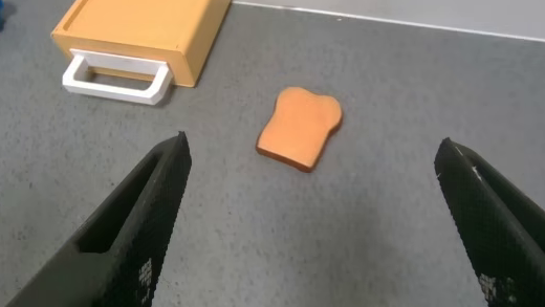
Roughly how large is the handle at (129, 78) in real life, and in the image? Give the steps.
Real size ~ 15.0 cm
Edge pixels: (66, 70), (168, 84)
Size in the image = sqrt((168 - 66)**2 + (84 - 70)**2) = 103 px
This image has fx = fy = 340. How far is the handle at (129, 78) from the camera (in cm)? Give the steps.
Depth = focal length * real size / size in the image = 340 * 15.0 / 103 = 49.5 cm
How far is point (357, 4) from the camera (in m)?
0.575
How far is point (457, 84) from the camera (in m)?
0.519
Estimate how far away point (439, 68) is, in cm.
53.4
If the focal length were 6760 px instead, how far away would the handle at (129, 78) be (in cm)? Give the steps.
Depth = focal length * real size / size in the image = 6760 * 15.0 / 103 = 984.5 cm
